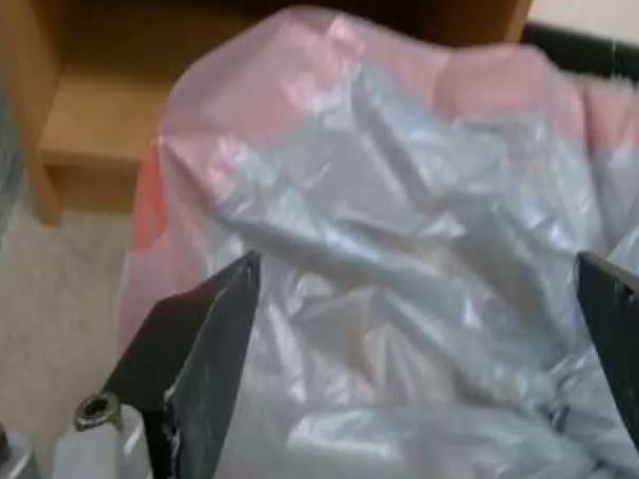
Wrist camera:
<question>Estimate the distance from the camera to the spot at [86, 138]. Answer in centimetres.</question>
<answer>47.1 centimetres</answer>
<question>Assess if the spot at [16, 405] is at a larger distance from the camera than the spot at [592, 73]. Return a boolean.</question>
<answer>False</answer>
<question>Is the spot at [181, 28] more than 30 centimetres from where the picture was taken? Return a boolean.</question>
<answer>True</answer>
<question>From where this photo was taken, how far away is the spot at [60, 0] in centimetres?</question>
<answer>49.8 centimetres</answer>
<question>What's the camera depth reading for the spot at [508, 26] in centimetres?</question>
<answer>40.6 centimetres</answer>
